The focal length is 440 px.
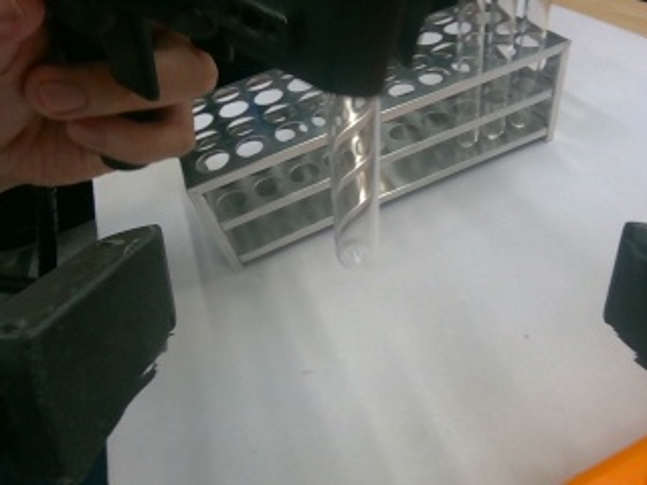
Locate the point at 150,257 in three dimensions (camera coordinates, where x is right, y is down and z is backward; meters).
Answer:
(-0.031, 0.003, -0.081)

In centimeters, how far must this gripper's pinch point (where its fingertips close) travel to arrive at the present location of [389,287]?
14.4

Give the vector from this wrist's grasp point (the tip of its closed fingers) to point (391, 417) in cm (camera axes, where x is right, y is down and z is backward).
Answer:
(1.4, 7.5, -9.1)

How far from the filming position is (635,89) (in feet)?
1.062

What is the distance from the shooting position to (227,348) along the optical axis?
0.250 m

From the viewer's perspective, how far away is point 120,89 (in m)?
0.155

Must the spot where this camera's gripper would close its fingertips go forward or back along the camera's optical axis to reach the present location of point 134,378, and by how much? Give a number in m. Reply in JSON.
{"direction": "back", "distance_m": 0.035}

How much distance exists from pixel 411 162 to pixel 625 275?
0.222 m

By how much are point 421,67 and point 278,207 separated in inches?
4.91

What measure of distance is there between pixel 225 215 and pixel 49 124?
99 mm

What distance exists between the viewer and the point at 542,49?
0.256 meters

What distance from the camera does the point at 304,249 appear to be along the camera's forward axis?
28.8 cm

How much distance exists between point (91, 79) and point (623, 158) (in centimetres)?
30.5

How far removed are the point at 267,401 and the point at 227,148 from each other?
0.138 meters

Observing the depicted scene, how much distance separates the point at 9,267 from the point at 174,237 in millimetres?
1286

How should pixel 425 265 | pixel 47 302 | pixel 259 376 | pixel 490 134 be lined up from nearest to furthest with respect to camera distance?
pixel 47 302 → pixel 259 376 → pixel 425 265 → pixel 490 134

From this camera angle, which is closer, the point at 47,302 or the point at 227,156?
the point at 47,302

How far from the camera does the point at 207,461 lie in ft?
0.686

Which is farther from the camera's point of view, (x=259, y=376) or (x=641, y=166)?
(x=641, y=166)

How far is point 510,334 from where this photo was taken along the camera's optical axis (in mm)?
216

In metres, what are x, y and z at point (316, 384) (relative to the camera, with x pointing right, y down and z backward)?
(-0.003, 0.072, -0.223)

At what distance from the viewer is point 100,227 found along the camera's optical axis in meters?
0.354

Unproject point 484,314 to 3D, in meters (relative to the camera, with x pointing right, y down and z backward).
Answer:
(0.085, 0.038, -0.227)

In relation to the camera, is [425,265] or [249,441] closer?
[249,441]

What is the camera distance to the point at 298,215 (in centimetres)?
28.4

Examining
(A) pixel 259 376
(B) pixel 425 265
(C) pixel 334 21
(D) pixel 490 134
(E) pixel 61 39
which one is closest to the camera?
(C) pixel 334 21

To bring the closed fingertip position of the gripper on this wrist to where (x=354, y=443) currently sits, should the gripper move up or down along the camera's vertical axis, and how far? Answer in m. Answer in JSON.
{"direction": "down", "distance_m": 0.085}
